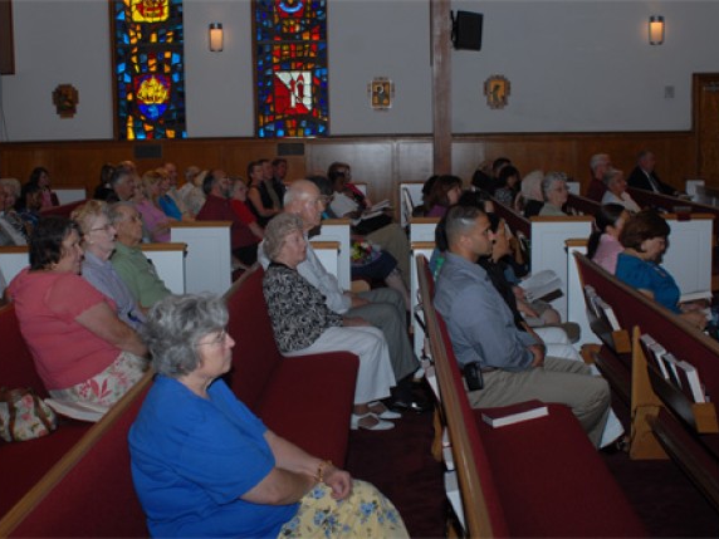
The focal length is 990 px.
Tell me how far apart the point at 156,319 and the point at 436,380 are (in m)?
1.14

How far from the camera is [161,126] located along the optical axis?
14.3 m

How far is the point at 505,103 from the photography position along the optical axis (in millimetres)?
14177

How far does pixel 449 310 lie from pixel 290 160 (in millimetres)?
10487

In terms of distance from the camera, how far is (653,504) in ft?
12.9

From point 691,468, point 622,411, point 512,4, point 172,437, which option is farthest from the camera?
point 512,4

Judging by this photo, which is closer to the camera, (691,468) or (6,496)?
(6,496)

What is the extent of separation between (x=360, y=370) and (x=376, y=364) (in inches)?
3.5

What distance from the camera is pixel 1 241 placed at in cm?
690

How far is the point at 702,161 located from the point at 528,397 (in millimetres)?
11515

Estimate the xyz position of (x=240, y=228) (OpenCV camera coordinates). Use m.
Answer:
(-0.96, -0.33, 7.96)

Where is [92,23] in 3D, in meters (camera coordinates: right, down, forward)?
(-3.83, -3.53, 14.10)

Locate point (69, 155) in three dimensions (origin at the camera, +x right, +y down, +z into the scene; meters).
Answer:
(-4.21, -1.66, 14.28)

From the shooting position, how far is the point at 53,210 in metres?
8.05

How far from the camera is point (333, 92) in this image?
1418 centimetres

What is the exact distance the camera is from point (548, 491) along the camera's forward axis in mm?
2969

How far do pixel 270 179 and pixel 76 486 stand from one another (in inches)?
347

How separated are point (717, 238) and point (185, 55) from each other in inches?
342

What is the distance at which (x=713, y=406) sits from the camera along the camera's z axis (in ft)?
10.5

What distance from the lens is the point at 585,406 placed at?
3873 mm

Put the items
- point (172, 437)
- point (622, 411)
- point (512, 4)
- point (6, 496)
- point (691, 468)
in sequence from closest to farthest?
point (172, 437) → point (6, 496) → point (691, 468) → point (622, 411) → point (512, 4)

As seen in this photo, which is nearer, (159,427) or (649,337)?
(159,427)

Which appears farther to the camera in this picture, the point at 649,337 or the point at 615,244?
the point at 615,244
